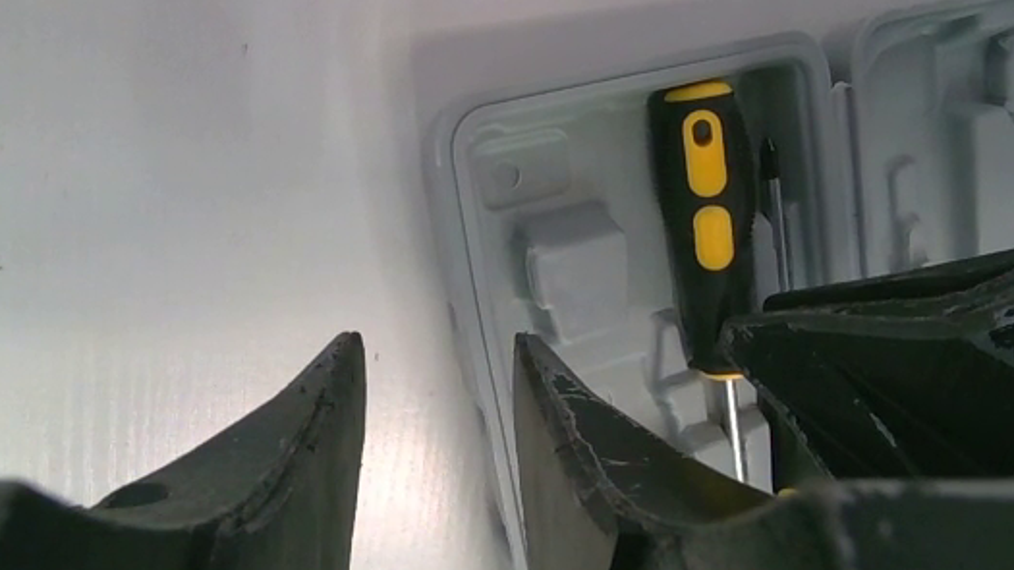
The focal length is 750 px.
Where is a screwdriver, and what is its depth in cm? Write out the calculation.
Position in the image: (702, 157)
Edge pixels: (674, 290), (754, 276)
Size in the image = √((754 − 674)² + (290 − 276)²) = 81 px
Physical size ≈ 2.2 cm
Depth = focal length × physical size / size in the image = 750 × 2.2 / 81 = 20.4 cm
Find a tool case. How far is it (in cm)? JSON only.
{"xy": [912, 128], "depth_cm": 24.1}
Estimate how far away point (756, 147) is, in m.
0.219
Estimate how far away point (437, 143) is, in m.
0.198
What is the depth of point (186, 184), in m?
0.180
